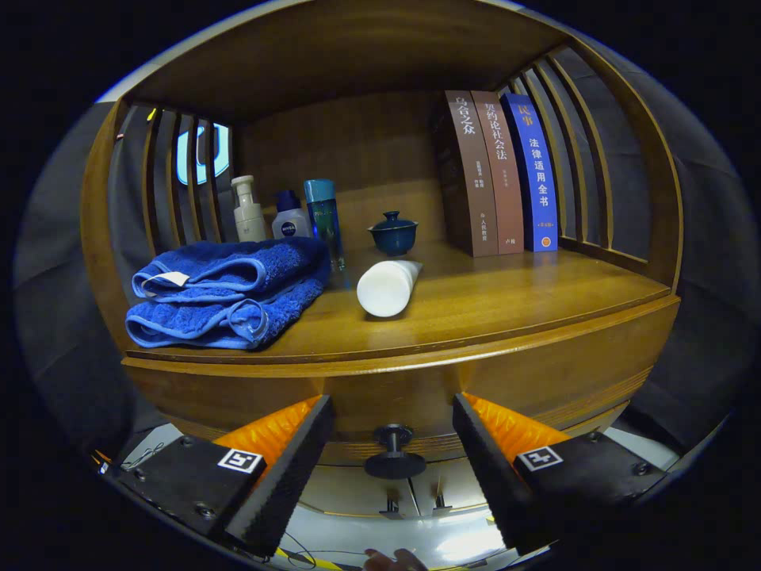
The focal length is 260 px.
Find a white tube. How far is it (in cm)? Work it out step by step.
Location: (388, 287)
Edge pixels: (357, 283), (412, 292)
Size in the image = √((412 - 357)² + (292 - 283)²) = 56 px
Actual size ≈ 3.7 cm
Distance = focal length × actual size / size in the image = 260 × 3.7 / 56 = 17.2 cm
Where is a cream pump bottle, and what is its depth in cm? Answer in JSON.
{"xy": [247, 210], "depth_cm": 31.5}
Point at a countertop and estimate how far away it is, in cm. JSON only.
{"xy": [498, 301], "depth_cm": 18.0}
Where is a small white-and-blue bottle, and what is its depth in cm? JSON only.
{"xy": [289, 218], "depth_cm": 34.1}
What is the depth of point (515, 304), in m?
0.171
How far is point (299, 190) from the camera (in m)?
0.425
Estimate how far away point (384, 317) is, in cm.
18.2
